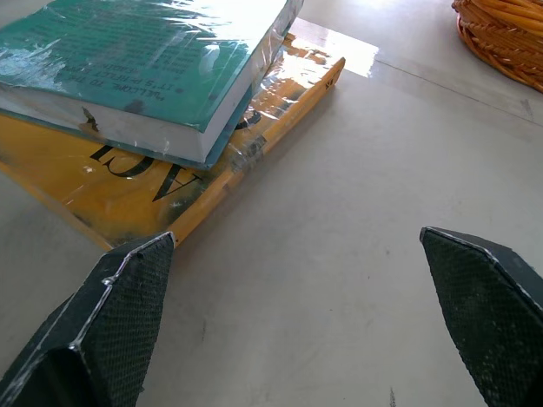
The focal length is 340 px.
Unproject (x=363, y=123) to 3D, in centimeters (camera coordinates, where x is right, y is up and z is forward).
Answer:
(6.5, 5.6, 24.3)

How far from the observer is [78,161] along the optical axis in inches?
6.90

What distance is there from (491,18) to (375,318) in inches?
11.60

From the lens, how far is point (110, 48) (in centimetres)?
19.0

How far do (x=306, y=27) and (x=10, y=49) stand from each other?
0.235 meters

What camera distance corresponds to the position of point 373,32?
328mm

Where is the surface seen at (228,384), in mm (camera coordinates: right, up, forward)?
(-17, -72, 134)

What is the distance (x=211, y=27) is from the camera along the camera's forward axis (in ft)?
0.684

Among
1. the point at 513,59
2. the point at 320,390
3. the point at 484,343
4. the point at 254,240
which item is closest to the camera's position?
the point at 484,343

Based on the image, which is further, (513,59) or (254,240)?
(513,59)

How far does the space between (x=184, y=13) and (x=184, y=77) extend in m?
0.073

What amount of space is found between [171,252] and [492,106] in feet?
0.952

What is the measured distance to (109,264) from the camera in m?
0.071

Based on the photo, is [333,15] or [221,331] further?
[333,15]

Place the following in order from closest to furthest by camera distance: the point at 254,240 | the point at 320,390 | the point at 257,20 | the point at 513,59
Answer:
the point at 320,390, the point at 254,240, the point at 257,20, the point at 513,59

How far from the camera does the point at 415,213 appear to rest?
197mm

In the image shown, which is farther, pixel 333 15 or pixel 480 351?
pixel 333 15

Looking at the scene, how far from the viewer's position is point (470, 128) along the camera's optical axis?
0.257 metres

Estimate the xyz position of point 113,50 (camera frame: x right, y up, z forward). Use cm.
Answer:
(-8.8, 8.5, 18.8)

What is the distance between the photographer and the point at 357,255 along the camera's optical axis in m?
0.176

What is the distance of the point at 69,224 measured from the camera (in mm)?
173

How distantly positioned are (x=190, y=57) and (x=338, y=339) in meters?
0.162

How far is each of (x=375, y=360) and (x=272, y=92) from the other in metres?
0.167
